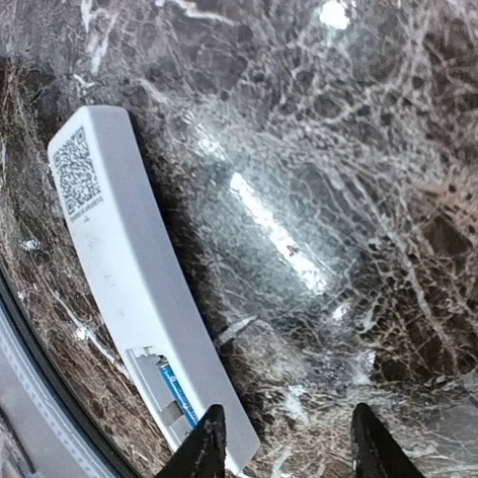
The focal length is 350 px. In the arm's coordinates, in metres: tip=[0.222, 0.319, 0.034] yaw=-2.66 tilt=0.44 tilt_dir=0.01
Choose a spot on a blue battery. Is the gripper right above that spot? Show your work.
Blue battery: at (165, 369)
Where the gripper would land: (312, 380)
Error right in the image ≈ -0.049 m
Error up in the image ≈ 0.002 m
Image right, in the arm's axes = (cos(yaw), sin(yaw)) = (cos(-2.66), sin(-2.66)) = (-0.886, -0.463)
Image up, in the arm's axes = (-sin(yaw), cos(yaw)) = (0.463, -0.886)
Move = error right × image right + error up × image up = -0.049 × (-0.886, -0.463) + 0.002 × (0.463, -0.886) = (0.044, 0.021) m
Target = tip + move = (0.222, 0.319) + (0.044, 0.021) = (0.266, 0.340) m
Length of the move = √(0.044² + 0.021²) = 0.049 m
Lined up (within 0.02 m)? 0.049 ≥ 0.02, so no
